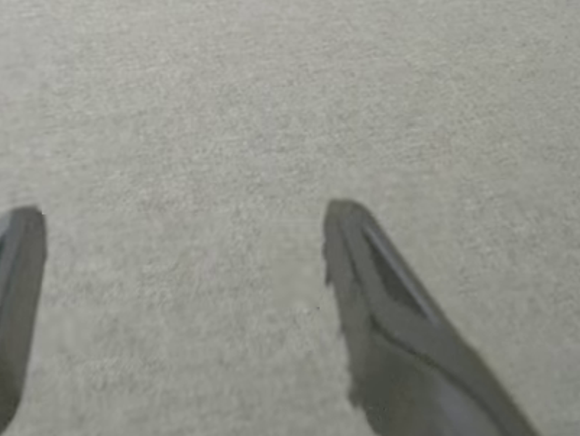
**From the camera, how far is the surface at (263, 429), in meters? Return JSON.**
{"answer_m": 0.168}

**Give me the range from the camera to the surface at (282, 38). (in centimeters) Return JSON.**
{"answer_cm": 28.7}

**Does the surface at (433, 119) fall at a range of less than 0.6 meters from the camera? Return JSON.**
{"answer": true}

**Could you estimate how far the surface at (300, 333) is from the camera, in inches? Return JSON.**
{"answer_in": 7.4}

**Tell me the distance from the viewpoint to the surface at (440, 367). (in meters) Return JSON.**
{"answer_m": 0.079}

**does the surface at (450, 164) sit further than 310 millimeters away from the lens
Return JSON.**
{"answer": false}

